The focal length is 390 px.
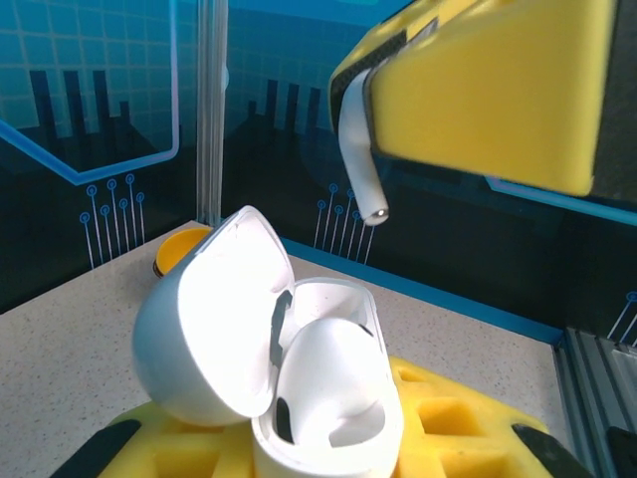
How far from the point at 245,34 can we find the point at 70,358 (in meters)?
0.585

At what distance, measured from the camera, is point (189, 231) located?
0.581 meters

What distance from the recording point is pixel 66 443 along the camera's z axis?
0.367 meters

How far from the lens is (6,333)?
1.563ft

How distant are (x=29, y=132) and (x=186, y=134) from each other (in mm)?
289

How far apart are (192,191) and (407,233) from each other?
0.448 m

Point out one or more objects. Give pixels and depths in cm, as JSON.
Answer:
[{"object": "open charging case", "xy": [318, 397], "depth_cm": 5.3}]

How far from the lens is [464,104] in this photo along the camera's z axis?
66 mm

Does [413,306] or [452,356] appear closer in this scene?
[452,356]

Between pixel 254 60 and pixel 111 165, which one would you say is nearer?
pixel 111 165

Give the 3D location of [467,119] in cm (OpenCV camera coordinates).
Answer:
(2.6, -2.1, 6.7)

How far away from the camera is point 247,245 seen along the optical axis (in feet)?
0.248

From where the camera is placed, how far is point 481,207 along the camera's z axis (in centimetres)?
64.3

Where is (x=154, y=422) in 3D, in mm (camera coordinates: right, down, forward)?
(-25, 29, 60)

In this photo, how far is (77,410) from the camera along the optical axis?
39.9 centimetres

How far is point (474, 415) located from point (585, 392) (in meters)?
0.601

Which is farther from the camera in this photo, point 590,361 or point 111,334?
point 590,361

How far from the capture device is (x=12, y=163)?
47.5 cm
